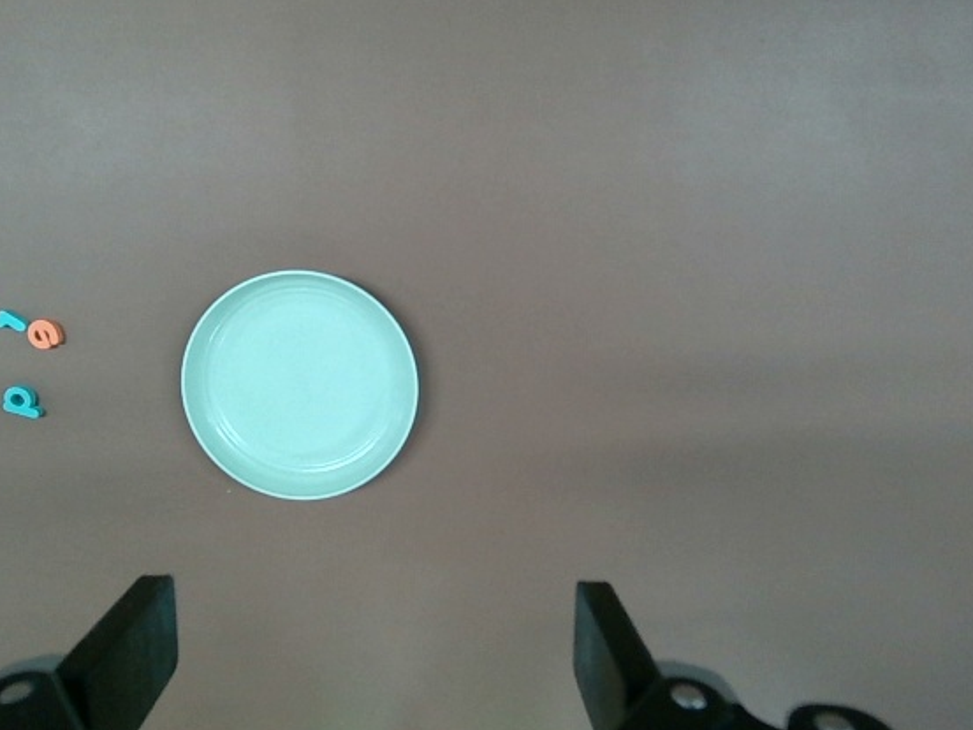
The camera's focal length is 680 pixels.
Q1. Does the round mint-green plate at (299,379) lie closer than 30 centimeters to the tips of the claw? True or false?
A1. False.

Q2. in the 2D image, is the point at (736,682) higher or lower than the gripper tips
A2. Lower.

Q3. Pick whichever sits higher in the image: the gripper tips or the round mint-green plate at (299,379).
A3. The round mint-green plate at (299,379).

